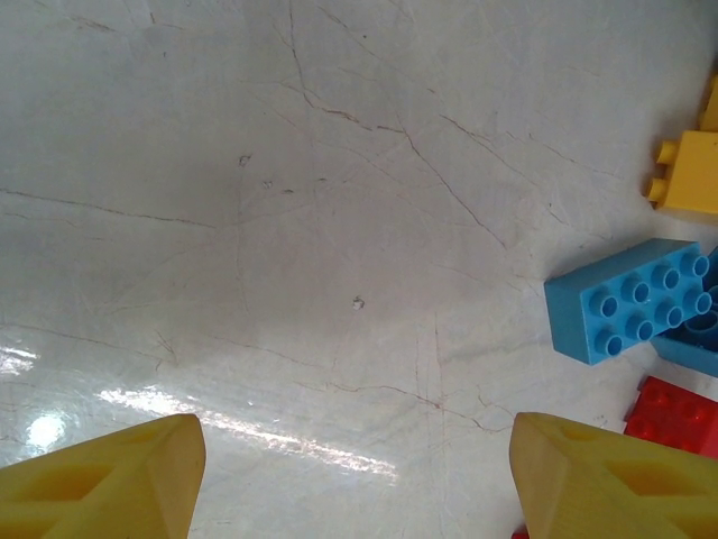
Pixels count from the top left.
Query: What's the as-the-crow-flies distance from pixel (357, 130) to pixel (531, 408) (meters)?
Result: 0.136
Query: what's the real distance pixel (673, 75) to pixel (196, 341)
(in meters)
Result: 0.218
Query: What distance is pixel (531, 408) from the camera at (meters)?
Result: 0.188
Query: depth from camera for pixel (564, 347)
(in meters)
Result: 0.180
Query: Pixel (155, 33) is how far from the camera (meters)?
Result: 0.123
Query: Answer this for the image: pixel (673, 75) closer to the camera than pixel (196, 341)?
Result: no
